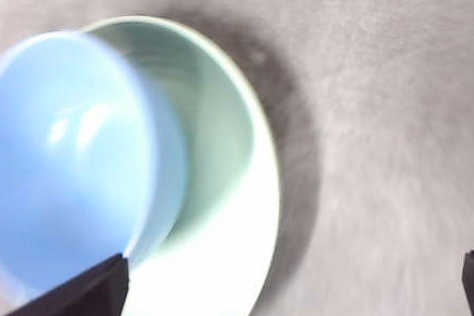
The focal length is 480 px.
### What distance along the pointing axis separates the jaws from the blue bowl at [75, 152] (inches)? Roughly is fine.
7 in

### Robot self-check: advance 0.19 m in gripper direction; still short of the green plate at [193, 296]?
No

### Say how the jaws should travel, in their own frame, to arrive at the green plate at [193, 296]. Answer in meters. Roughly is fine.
Left: 0.06 m, down: 0.09 m, forward: 0.11 m

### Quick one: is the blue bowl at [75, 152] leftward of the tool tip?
Yes

